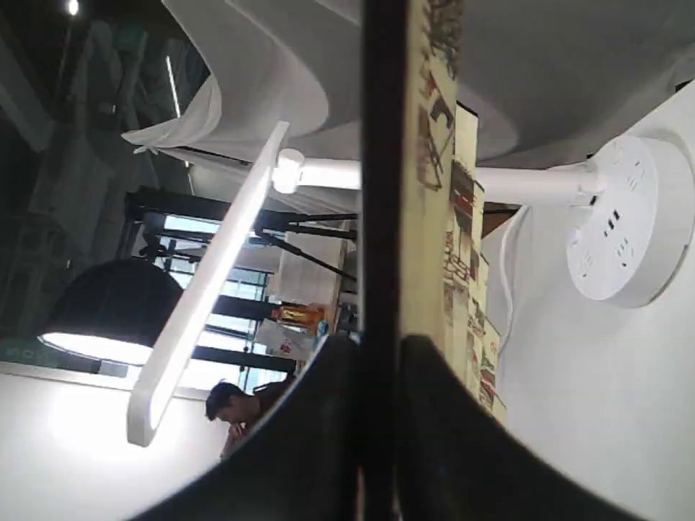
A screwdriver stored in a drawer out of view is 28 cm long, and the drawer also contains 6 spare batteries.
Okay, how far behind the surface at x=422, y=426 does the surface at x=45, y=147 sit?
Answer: 494cm
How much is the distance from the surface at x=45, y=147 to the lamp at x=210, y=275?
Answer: 521cm
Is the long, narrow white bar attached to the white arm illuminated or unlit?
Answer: The bar is illuminated.
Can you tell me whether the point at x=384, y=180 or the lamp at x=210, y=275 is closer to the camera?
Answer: the point at x=384, y=180
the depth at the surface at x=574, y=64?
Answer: 177cm
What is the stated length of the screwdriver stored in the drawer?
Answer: The screwdriver is stated to be 28 cm long.
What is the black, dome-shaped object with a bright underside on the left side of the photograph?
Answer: A lamp with a black shade.
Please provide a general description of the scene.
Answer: The photograph shows an indoor workspace viewed at a steep tilt, with a white surface, a white fixture with a round base, and draped grey fabric. Thin, pale panels bearing printed pictures stand near the centre, partly hidden by a dark, blurred object close to the camera. A dark-haired person, a black dome-shaped fixture and various items are visible in the background.
